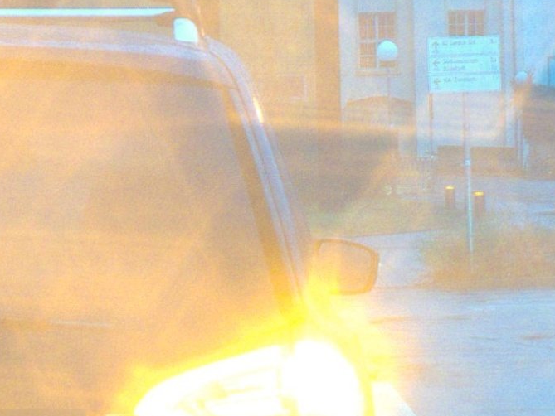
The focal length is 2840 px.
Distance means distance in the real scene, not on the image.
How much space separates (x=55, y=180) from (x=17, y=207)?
0.28ft

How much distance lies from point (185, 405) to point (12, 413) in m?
0.29

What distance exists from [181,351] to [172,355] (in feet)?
0.11

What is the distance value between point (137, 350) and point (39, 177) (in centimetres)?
34

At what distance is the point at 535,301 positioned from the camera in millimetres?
12696

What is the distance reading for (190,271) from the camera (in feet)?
15.7

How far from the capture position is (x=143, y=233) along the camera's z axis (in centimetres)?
476

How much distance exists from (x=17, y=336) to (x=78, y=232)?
0.20 m

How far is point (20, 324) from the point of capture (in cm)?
472

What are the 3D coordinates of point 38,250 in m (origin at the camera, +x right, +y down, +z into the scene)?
(-0.40, 0.07, 4.74)

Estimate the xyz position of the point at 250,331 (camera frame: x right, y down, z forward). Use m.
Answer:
(-0.05, 0.21, 4.75)

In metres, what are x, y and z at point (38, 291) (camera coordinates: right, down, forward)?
(-0.40, 0.14, 4.76)

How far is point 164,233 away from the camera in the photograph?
4.76m

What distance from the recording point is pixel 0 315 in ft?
15.4

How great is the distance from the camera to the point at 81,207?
476 cm

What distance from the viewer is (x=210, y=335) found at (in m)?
4.77

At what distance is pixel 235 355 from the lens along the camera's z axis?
4.74m
